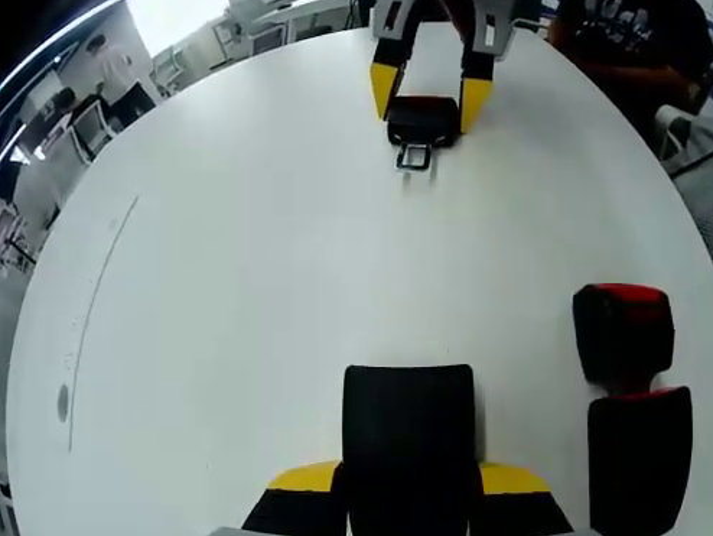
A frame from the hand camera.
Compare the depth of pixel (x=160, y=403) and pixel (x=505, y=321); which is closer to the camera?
Pixel (x=505, y=321)
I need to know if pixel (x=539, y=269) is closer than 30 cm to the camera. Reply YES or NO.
YES
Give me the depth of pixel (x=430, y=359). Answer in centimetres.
13.4 cm
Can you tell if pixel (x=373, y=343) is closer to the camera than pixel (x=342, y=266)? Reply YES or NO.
YES
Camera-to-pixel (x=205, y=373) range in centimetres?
15.8 cm
